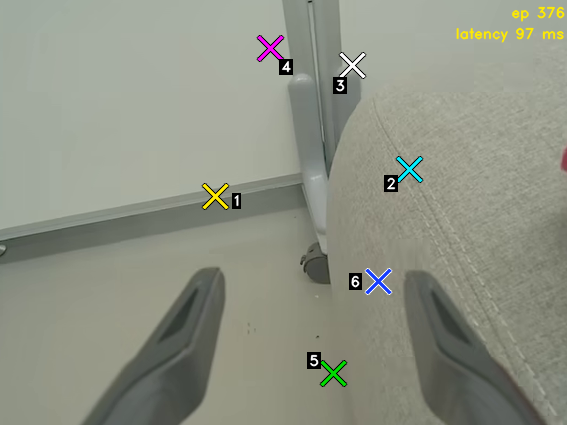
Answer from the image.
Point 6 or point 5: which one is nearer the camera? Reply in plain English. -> Point 6 is closer.
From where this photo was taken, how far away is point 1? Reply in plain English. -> Roughly 75 cm from the viewpoint.
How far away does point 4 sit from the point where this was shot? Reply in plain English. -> 64 cm or so.
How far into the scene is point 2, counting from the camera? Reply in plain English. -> 24 cm from the camera.
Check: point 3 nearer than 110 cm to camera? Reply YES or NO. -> YES.
